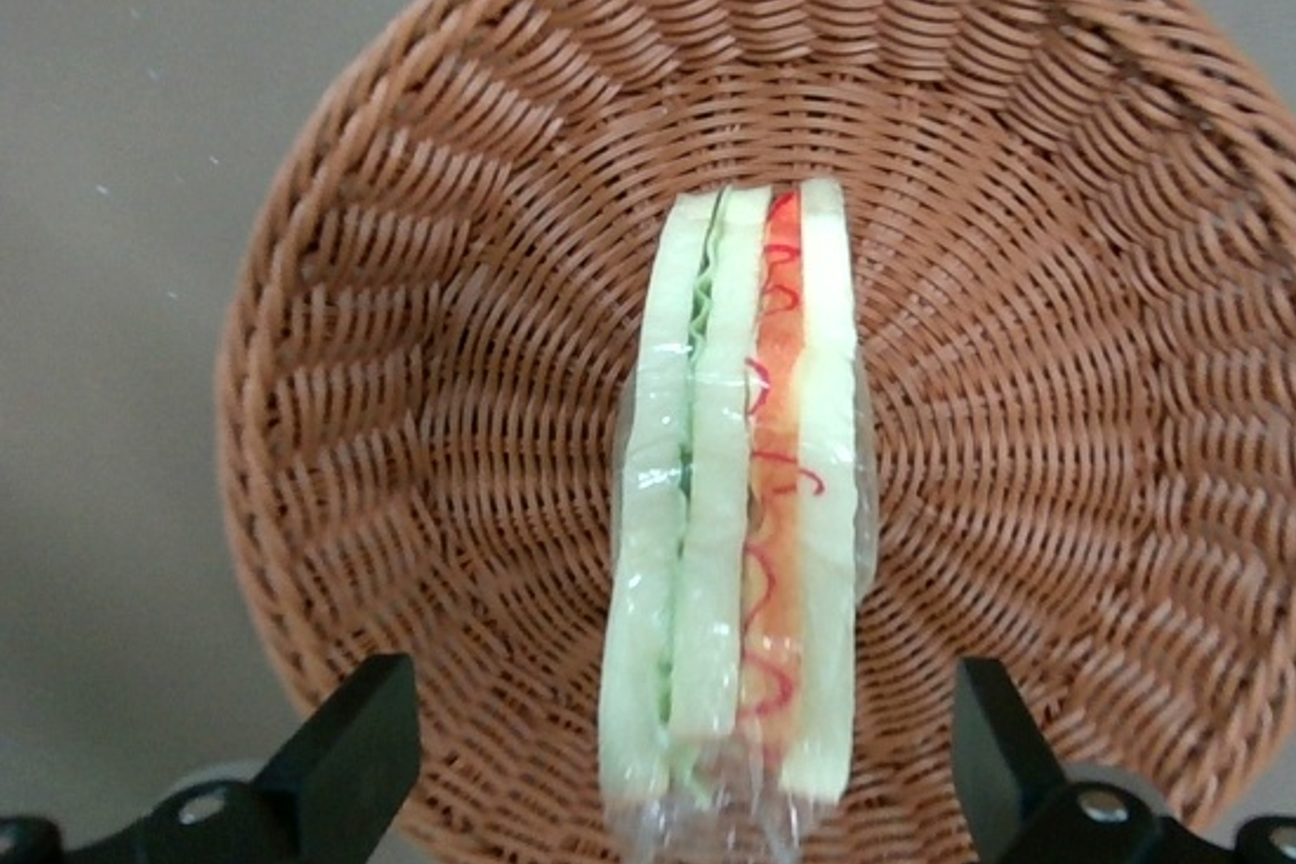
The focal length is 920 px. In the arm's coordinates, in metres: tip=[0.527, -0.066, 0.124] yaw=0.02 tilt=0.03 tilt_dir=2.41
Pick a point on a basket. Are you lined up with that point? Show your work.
Basket: at (1132, 512)
Where the gripper would land: (694, 660)
Offset right in the picture ≈ 0.121 m
Offset up in the picture ≈ -0.005 m, after correcting for the viewing angle (in raw pixels, the point is above the landing spot)
Picture right, in the arm's axes = (cos(yaw), sin(yaw)) = (cos(0.02), sin(0.02)) = (1.000, 0.020)
Picture up, in the arm's axes = (-sin(yaw), cos(yaw)) = (-0.020, 1.000)
Move = offset right · picture right + offset up · picture up = 0.121 · (1.000, 0.020) + (-0.005) · (-0.020, 1.000) = (0.121, -0.003) m
New position = tip + move = (0.527, -0.066) + (0.121, -0.003) = (0.648, -0.069) m
Distance to move = √(0.121² + (-0.003)²) = 0.121 m
Lined up (within 0.02 m)? 0.121 ≥ 0.02, so no
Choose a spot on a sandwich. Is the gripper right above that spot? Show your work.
Sandwich: at (736, 521)
Where the gripper would land: (694, 660)
Offset right in the picture ≈ 0.007 m
Offset up in the picture ≈ 0.022 m
Picture right, in the arm's axes = (cos(yaw), sin(yaw)) = (cos(0.02), sin(0.02)) = (1.000, 0.020)
Picture up, in the arm's axes = (-sin(yaw), cos(yaw)) = (-0.020, 1.000)
Move = offset right · picture right + offset up · picture up = 0.007 · (1.000, 0.020) + 0.022 · (-0.020, 1.000) = (0.007, 0.022) m
New position = tip + move = (0.527, -0.066) + (0.007, 0.022) = (0.534, -0.044) m
Distance to move = √(0.007² + 0.022²) = 0.023 m
Lined up (within 0.02 m)? 0.023 ≥ 0.02, so no
